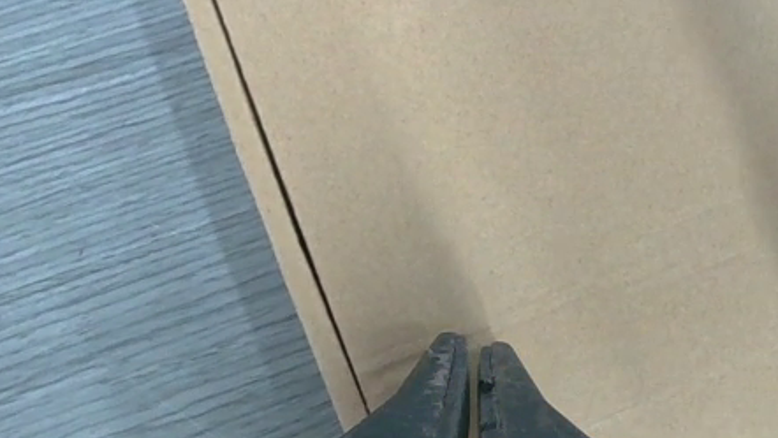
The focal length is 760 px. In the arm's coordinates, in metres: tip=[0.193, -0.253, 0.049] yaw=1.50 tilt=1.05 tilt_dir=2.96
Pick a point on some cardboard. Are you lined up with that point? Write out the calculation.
Cardboard: pixel (671, 97)
Going straight down, the gripper lands at: (465, 360)
Offset right in the picture ≈ 0.045 m
Offset up in the picture ≈ 0.057 m
Picture right, in the arm's axes = (cos(yaw), sin(yaw)) = (cos(1.50), sin(1.50)) = (0.071, 0.997)
Picture up, in the arm's axes = (-sin(yaw), cos(yaw)) = (-0.997, 0.071)
Move = offset right · picture right + offset up · picture up = 0.045 · (0.071, 0.997) + 0.057 · (-0.997, 0.071) = (-0.054, 0.049) m
New position = tip + move = (0.193, -0.253) + (-0.054, 0.049) = (0.139, -0.204) m
Length of the move = √((-0.054)² + 0.049²) = 0.073 m
Lined up (within 0.02 m)? 0.073 ≥ 0.02, so no
